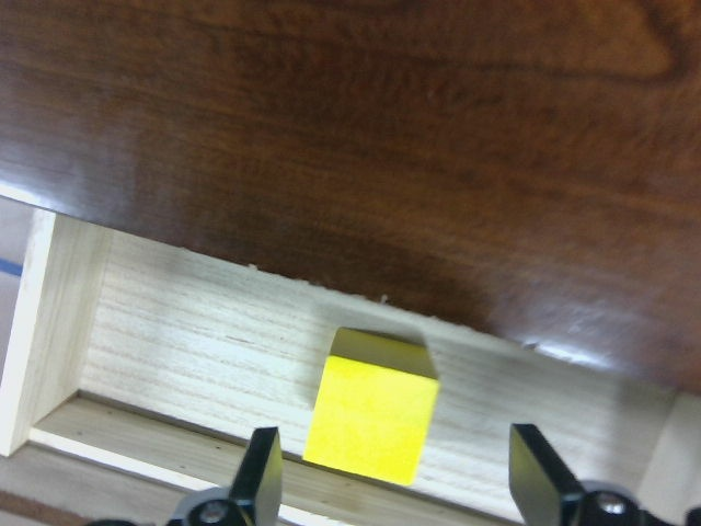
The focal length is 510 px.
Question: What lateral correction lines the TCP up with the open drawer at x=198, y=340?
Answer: 9.4 centimetres to the left.

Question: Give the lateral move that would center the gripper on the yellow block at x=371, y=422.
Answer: 0.5 centimetres to the left.

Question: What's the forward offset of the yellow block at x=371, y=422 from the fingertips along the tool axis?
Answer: 5.7 centimetres.

